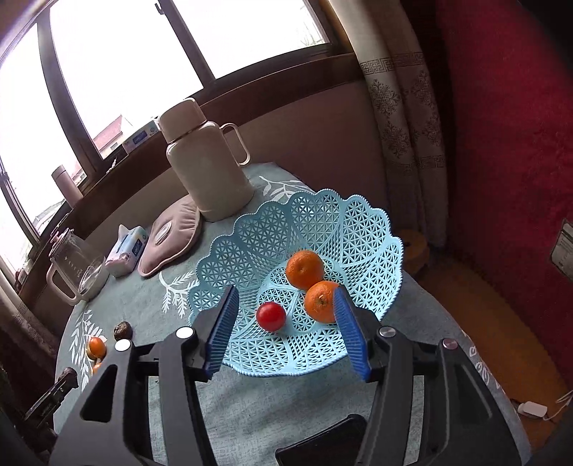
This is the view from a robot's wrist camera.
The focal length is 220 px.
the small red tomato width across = 0.029m
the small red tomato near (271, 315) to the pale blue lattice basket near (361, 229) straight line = 0.128m
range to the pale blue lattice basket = 0.225m
